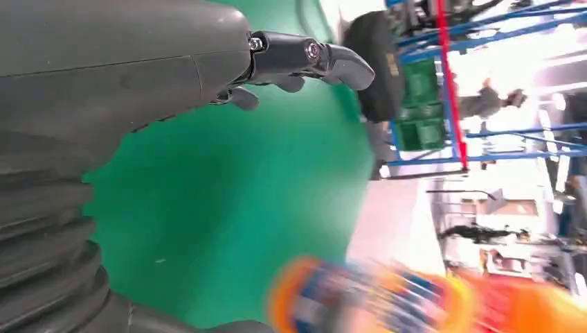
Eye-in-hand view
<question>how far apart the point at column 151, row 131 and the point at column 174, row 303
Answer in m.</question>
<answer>0.197m.</answer>
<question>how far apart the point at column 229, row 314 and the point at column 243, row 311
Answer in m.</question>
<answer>0.029m.</answer>
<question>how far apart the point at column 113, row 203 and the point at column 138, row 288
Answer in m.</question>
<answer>0.093m.</answer>
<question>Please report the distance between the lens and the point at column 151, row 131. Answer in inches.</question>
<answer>12.9in.</answer>
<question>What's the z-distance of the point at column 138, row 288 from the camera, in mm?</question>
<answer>304mm.</answer>
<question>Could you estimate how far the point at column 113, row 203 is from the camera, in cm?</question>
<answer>28.7cm.</answer>
